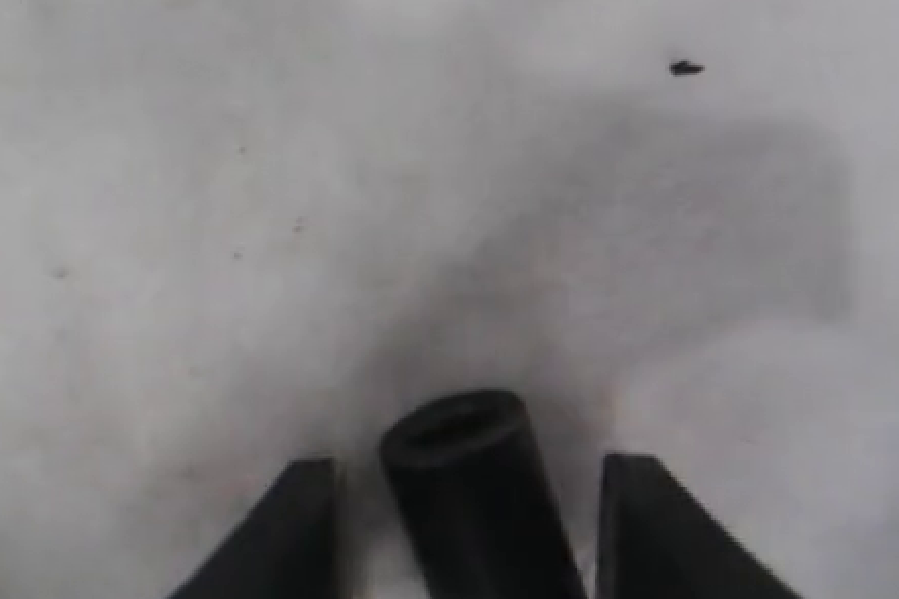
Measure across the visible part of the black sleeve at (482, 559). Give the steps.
True span ≈ 1.8 cm
Edge pixels: (424, 581), (564, 530)
Span in pixels = √((564 - 424)² + (581 - 530)²) = 149 px
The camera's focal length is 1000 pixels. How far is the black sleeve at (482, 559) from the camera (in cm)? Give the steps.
Distance from the camera = focal length × true span / span in pixels = 1000 × 1.8 / 149 = 12.1 cm
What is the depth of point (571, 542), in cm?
13.7
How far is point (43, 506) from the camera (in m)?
0.118
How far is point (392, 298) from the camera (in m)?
0.125
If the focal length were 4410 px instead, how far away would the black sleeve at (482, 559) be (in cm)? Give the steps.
Distance from the camera = focal length × true span / span in pixels = 4410 × 1.8 / 149 = 53.3 cm
